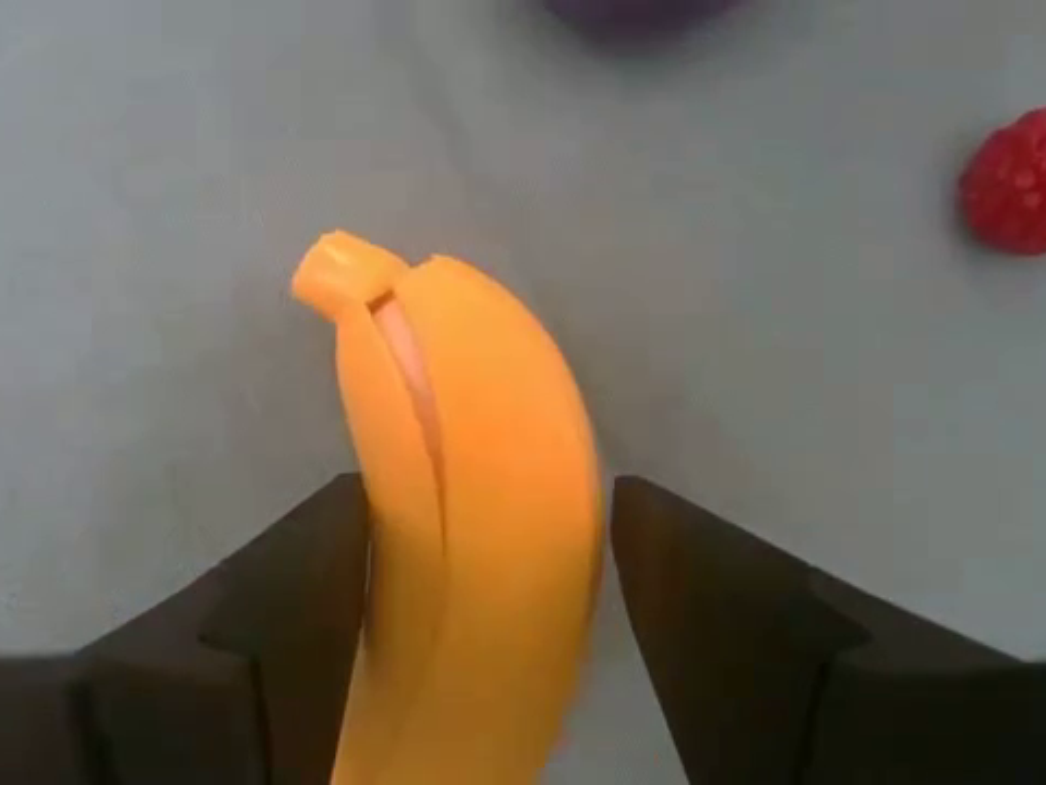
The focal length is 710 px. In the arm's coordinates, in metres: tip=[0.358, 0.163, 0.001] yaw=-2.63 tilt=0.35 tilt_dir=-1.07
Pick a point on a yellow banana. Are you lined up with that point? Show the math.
Yellow banana: at (463, 480)
Going straight down, the gripper lands at: (506, 509)
Gap right in the picture ≈ -0.007 m
Gap up in the picture ≈ 0.006 m
Picture right, in the arm's axes = (cos(yaw), sin(yaw)) = (cos(-2.63), sin(-2.63)) = (-0.872, -0.490)
Picture up, in the arm's axes = (-sin(yaw), cos(yaw)) = (0.490, -0.872)
Move = gap right × picture right + gap up × picture up = -0.007 × (-0.872, -0.490) + 0.006 × (0.490, -0.872) = (0.009, -0.002) m
Goal = tip + move = (0.358, 0.163) + (0.009, -0.002) = (0.367, 0.161) m
Distance to move = √(0.009² + (-0.002)²) = 0.009 m
Lined up (within 0.02 m)? 0.009 < 0.02, so yes
